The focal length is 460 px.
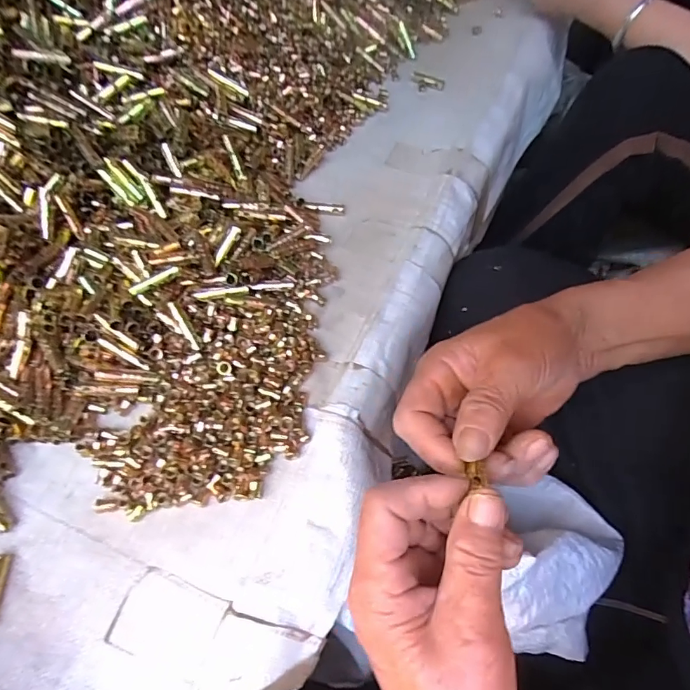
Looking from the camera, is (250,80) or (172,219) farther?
(250,80)

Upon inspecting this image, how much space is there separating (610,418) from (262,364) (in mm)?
307

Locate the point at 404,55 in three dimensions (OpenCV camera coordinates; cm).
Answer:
(7.1, -34.2, 56.2)

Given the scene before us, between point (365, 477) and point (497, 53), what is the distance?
1.774 ft

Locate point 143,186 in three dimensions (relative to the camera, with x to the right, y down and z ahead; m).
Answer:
(-0.171, -0.135, 0.410)

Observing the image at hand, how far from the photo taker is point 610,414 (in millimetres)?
398

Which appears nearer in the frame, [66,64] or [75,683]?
[75,683]

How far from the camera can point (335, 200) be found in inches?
17.10

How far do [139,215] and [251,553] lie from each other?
0.294 meters

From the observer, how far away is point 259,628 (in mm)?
255

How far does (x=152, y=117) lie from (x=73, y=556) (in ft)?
1.156

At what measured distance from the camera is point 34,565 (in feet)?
0.941

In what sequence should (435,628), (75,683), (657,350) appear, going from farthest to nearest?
1. (657,350)
2. (75,683)
3. (435,628)

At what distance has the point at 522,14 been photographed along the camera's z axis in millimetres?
614

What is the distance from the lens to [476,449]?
0.213m

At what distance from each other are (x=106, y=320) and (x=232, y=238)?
109 mm

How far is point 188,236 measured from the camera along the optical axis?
37.3 centimetres

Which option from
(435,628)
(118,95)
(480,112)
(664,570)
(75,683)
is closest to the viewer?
(435,628)

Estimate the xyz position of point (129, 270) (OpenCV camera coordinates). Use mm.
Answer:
(-162, -55, 359)

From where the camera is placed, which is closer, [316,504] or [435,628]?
[435,628]

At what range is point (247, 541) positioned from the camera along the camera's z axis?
28.4 cm

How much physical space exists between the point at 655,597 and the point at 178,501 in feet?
1.363

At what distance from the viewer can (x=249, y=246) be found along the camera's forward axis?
38.5 centimetres
